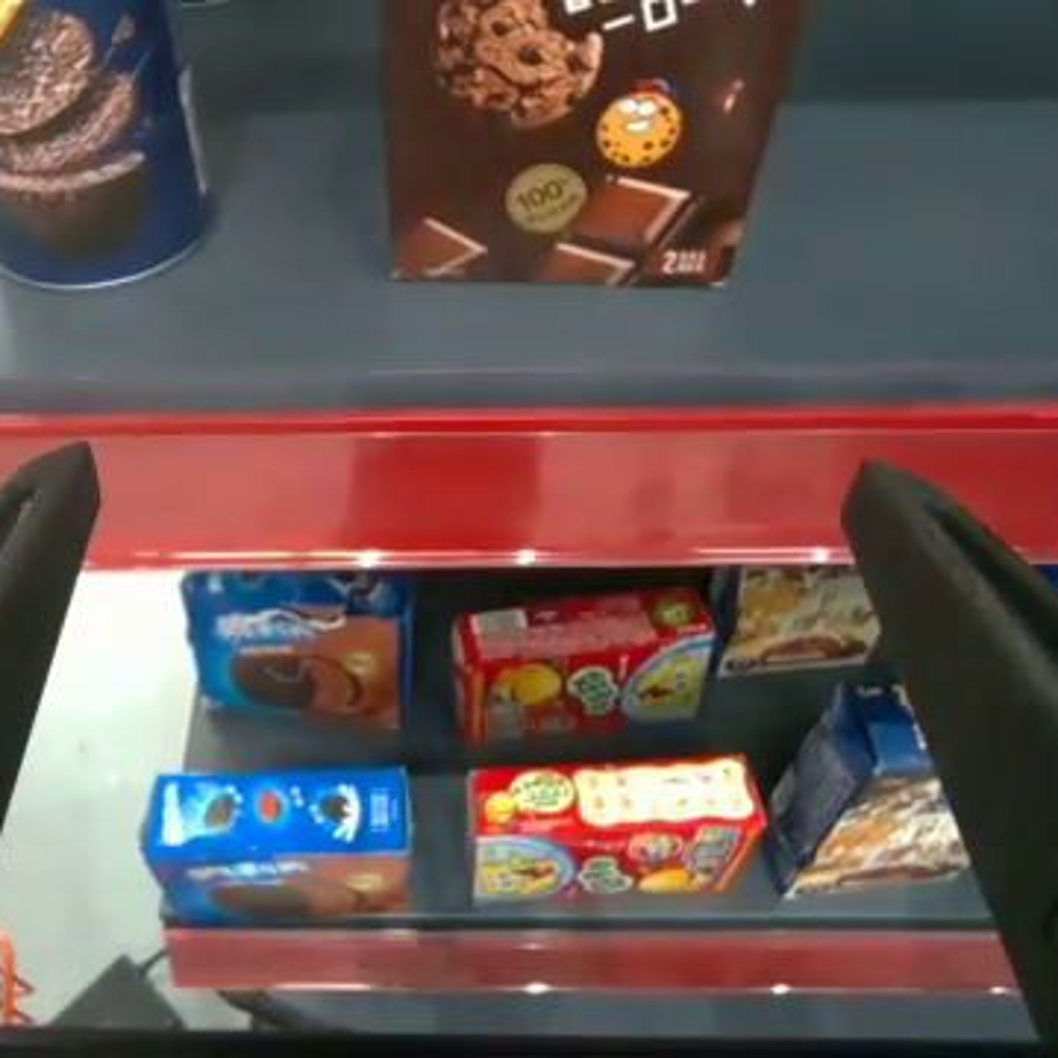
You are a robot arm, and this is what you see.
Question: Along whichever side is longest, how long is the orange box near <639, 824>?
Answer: 14.1 cm

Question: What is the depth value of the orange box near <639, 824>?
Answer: 46.2 cm

